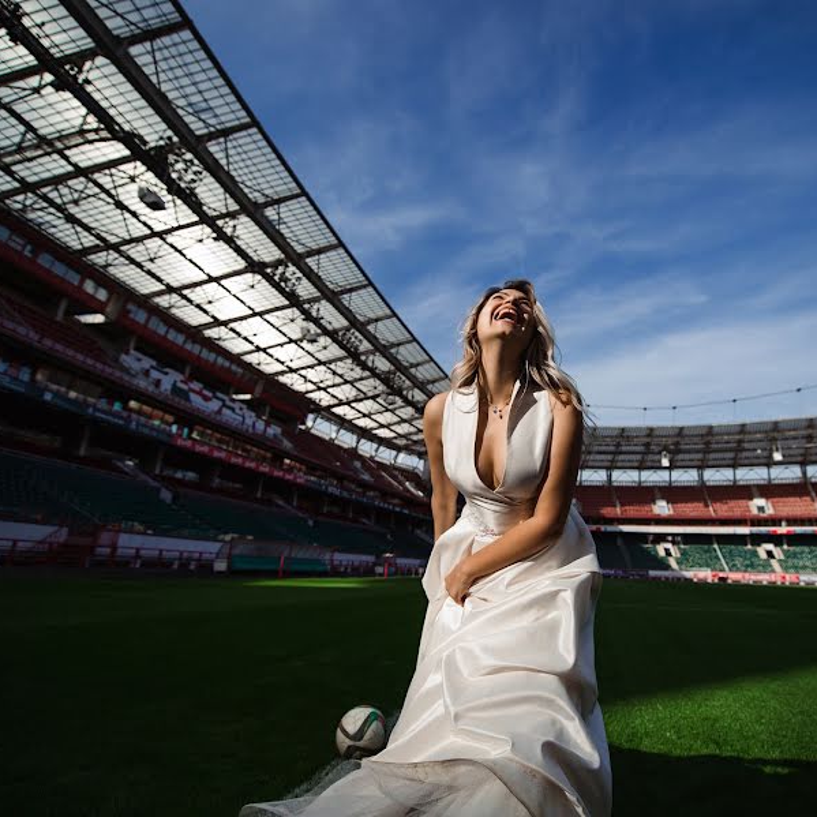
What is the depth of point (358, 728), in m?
2.13
